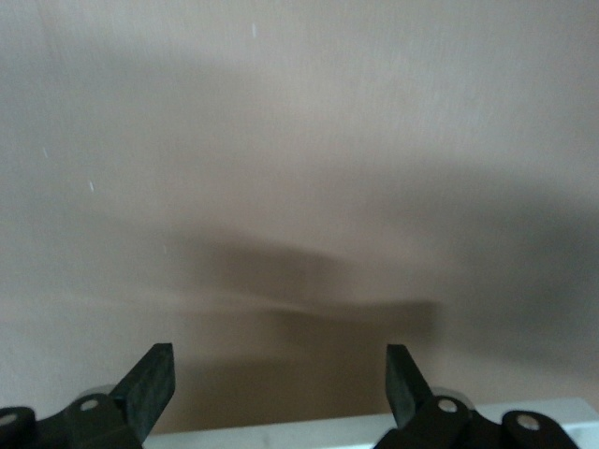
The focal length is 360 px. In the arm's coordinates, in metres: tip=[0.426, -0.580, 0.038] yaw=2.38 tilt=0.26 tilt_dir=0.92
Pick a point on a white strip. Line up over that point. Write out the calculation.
White strip: pixel (280, 436)
Going straight down, the gripper lands at: (281, 311)
Gap right in the image ≈ 0.001 m
Gap up in the image ≈ -0.005 m
Image right, in the arm's axes = (cos(yaw), sin(yaw)) = (cos(2.38), sin(2.38)) = (-0.724, 0.690)
Image up, in the arm's axes = (-sin(yaw), cos(yaw)) = (-0.690, -0.724)
Move = gap right × image right + gap up × image up = 0.001 × (-0.724, 0.690) + (-0.005) × (-0.690, -0.724) = (0.003, 0.004) m
Target = tip + move = (0.426, -0.580) + (0.003, 0.004) = (0.429, -0.576) m
Distance to move = √(0.003² + 0.004²) = 0.005 m
Lined up before the move (within 0.02 m)? 0.005 < 0.02, so yes
